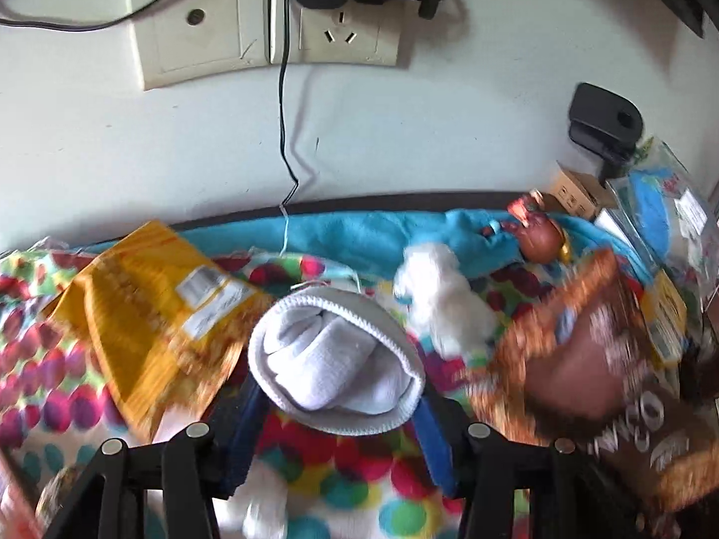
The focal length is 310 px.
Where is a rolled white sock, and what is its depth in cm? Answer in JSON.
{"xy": [338, 363], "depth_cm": 8.8}
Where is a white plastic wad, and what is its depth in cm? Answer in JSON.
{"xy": [447, 294], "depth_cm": 16.4}
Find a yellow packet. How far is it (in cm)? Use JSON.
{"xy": [158, 314], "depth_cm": 15.3}
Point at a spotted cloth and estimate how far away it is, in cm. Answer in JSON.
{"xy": [343, 507], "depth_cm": 12.6}
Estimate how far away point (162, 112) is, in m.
0.158
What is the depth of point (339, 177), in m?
0.246
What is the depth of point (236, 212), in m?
0.239
